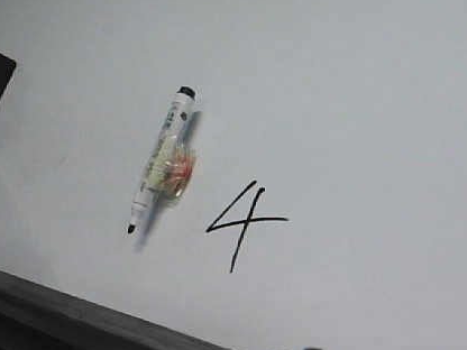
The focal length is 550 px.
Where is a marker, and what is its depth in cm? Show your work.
Location: (179, 114)
Endpoints: (131, 232), (189, 88)
Span in the image = sqrt((189 - 131)^2 + (232 - 88)^2) = 155 px
True span: about 12.9 cm
Distance from the camera = focal length * true span / span in the image = 550 * 12.9 / 155 = 45.8 cm
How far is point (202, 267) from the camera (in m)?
0.417
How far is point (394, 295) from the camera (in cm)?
32.3
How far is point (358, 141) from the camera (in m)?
0.373
